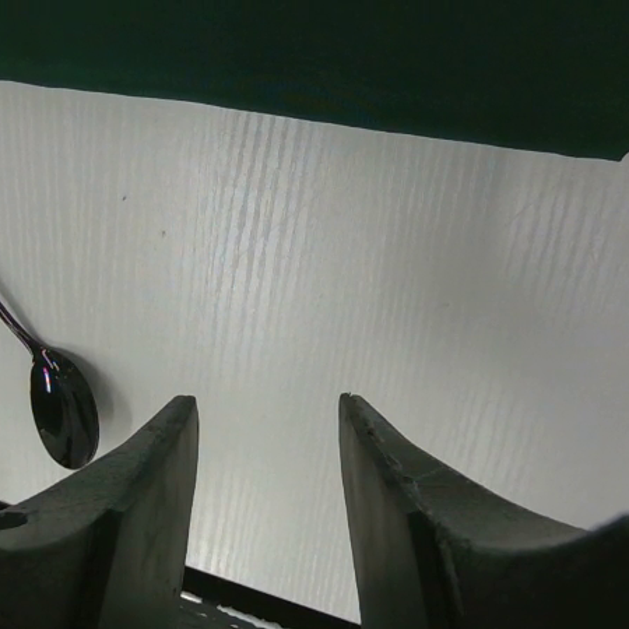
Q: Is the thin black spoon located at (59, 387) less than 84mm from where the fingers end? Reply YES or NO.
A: NO
